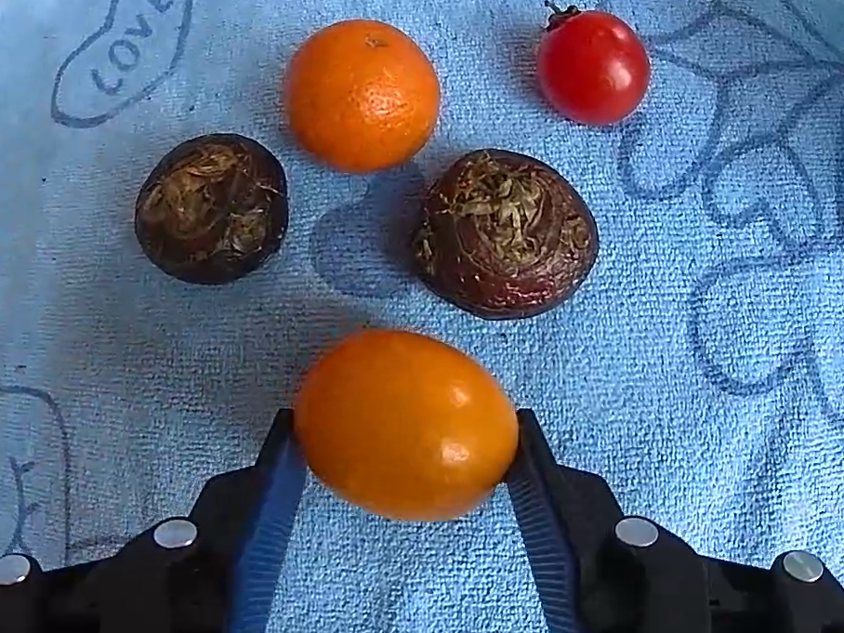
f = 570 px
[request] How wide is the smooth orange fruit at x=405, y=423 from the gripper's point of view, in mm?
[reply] About 44 mm across.
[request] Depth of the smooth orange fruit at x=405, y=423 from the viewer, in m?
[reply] I'd say 0.100 m.
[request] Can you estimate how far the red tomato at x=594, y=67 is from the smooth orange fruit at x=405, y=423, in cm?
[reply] 9.2 cm or so.
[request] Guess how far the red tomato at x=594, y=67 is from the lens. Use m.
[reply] Close to 0.124 m.
